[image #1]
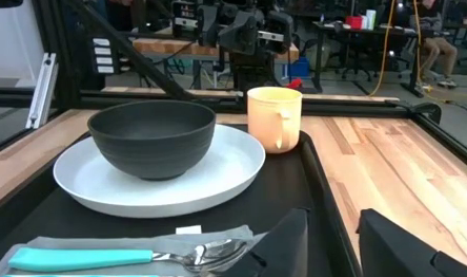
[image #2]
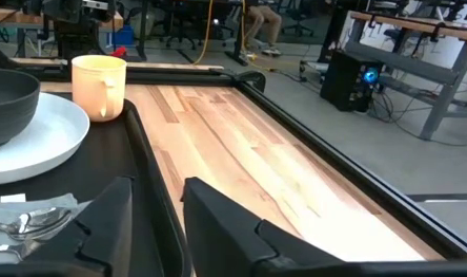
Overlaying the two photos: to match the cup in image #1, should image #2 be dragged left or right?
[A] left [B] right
[B]
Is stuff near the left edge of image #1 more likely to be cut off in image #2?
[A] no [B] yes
[B]
